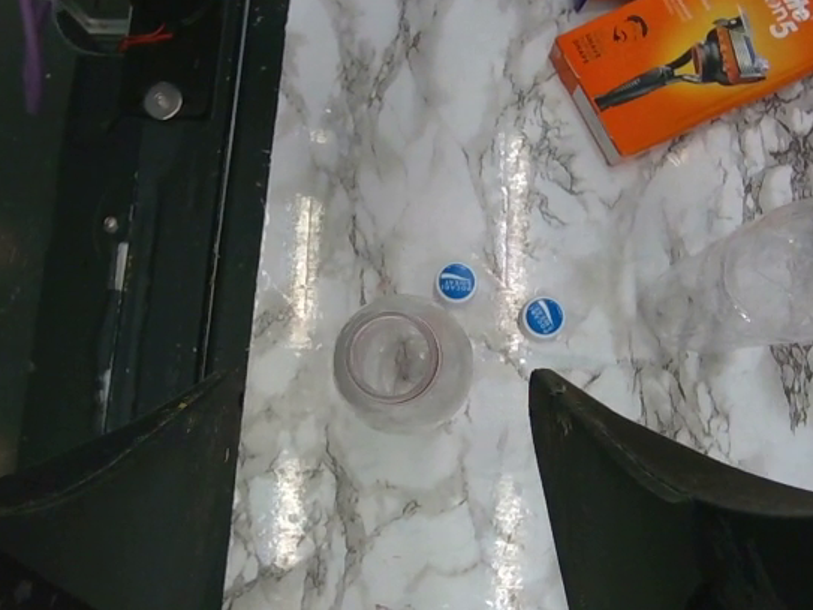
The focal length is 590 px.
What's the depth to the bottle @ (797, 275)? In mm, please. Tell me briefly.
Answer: The bottle @ (797, 275) has a depth from the camera of 248 mm.
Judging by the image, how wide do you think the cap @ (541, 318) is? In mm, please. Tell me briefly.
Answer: A grasp on the cap @ (541, 318) requires a jaw opening of about 29 mm.
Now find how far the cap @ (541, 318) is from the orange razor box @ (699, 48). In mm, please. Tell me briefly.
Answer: The orange razor box @ (699, 48) and the cap @ (541, 318) sit about 221 mm from each other.
